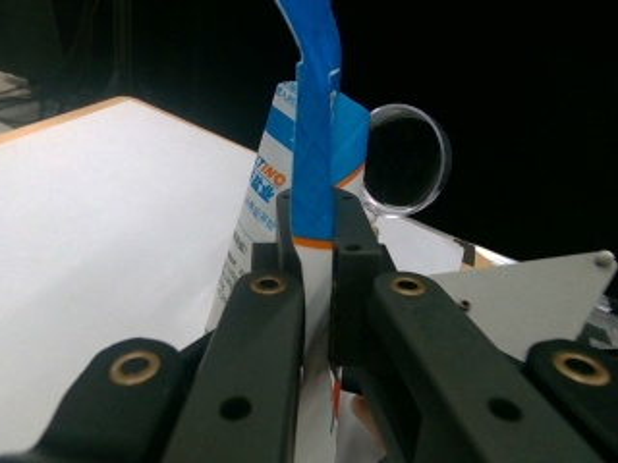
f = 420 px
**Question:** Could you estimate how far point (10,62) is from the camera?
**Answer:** Point (10,62) sits 171.8 cm from the camera.

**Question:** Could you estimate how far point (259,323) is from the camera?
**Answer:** Point (259,323) sits 6.7 cm from the camera.

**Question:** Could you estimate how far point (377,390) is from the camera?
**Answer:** Point (377,390) sits 7.8 cm from the camera.

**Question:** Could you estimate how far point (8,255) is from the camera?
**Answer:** Point (8,255) sits 32.9 cm from the camera.

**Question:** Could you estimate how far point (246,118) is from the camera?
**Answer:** Point (246,118) sits 151.0 cm from the camera.

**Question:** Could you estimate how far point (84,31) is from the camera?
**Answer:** Point (84,31) sits 154.0 cm from the camera.

